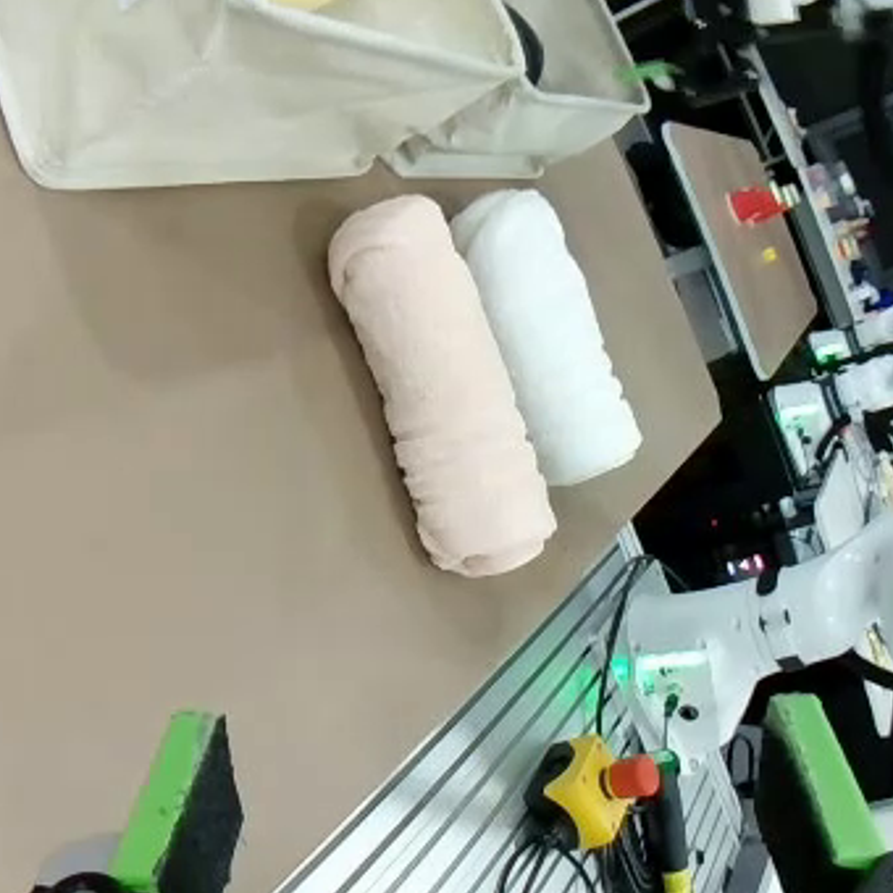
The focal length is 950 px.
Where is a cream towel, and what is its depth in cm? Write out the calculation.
Position in the image: (400, 279)
Endpoints: (377, 207), (504, 571)
Size in the image = √((504 - 377)² + (571 - 207)²) = 386 px
True size ≈ 21.4 cm
Distance from the camera = focal length × true size / size in the image = 950 × 21.4 / 386 = 52.7 cm
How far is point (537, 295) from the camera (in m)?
0.63
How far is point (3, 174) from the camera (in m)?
0.36
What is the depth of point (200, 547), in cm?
40.1
